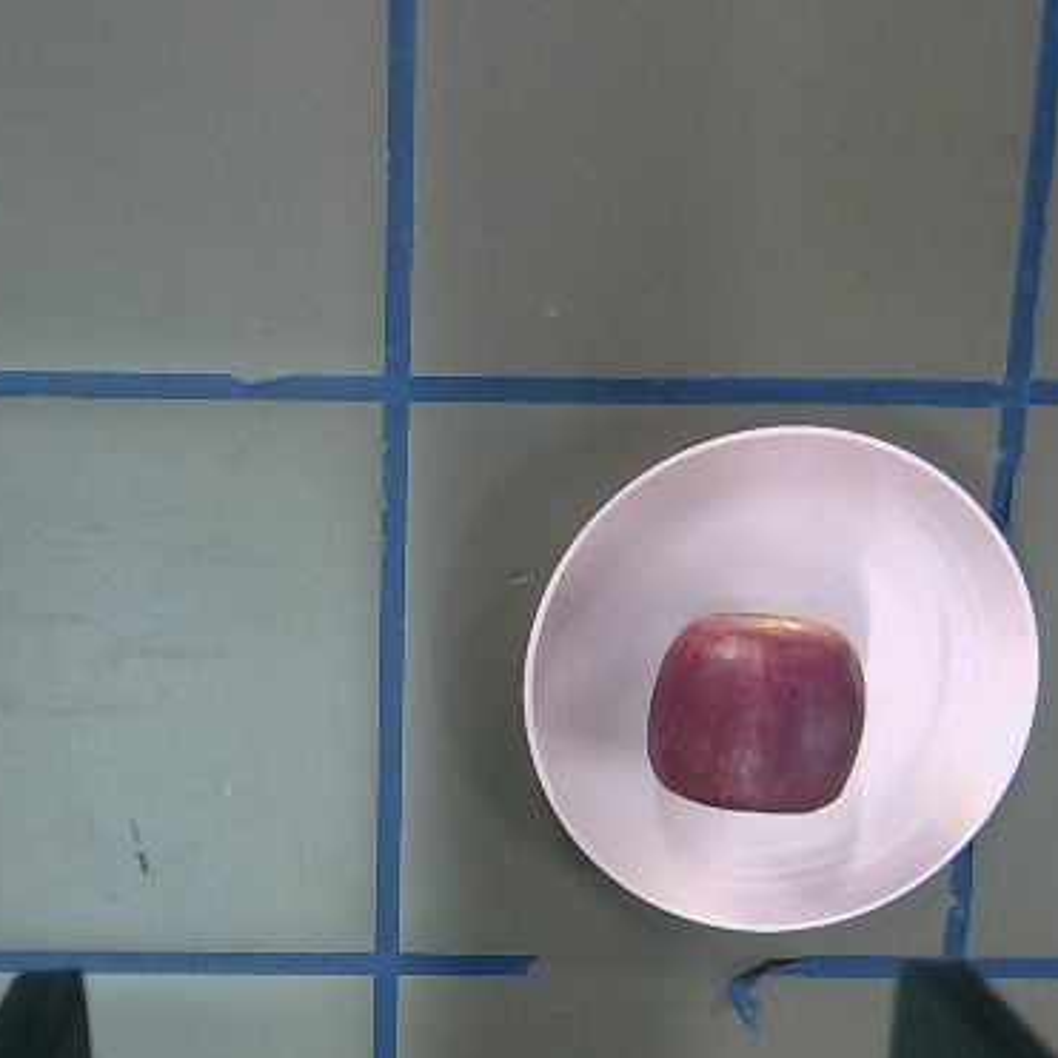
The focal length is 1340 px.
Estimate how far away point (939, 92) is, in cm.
48.4
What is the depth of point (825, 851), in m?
0.534
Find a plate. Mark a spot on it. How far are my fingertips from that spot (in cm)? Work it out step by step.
Where the fingertips would meet: pixel (487, 1000), depth: about 15.9 cm
Plate: pixel (894, 554), depth: about 50.9 cm
Ahead = object depth - fingertip depth = 50.9 - 15.9 = 35.0 cm
Right of the fingertips: about 18.0 cm
Down from the fingertips: about -8.5 cm
Total distance = sqrt(ahead^2 + right^2 + down^2) = sqrt(35.0^2 + 18.0^2 + (-8.5)^2) = 40.3 cm
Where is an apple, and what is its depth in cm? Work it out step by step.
Pixel: (757, 711)
Opposite edges: (652, 707), (862, 719)
Size in the image = sqrt((862 - 652)^2 + (719 - 707)^2) = 210 px
Real size: about 7.3 cm
Depth = focal length * real size / size in the image = 1340 * 7.3 / 210 = 46.6 cm
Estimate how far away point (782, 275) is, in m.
0.497
